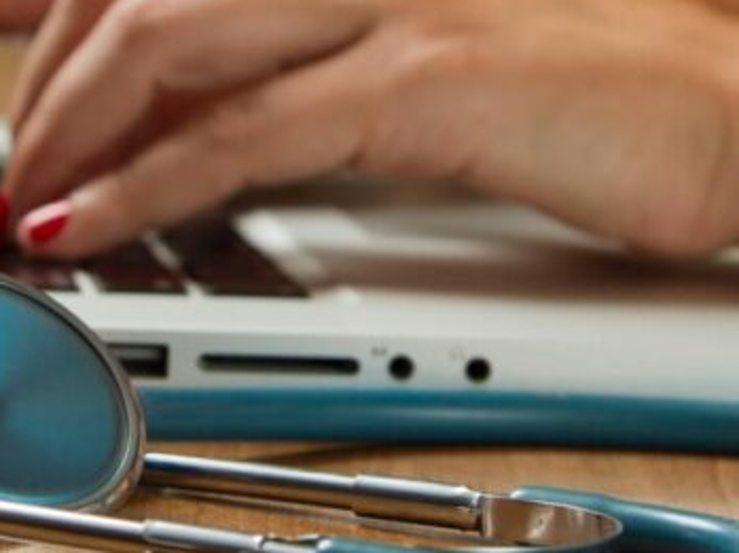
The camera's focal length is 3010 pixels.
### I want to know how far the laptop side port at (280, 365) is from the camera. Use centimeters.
~46.7 centimeters

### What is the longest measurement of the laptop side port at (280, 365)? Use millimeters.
~25 millimeters

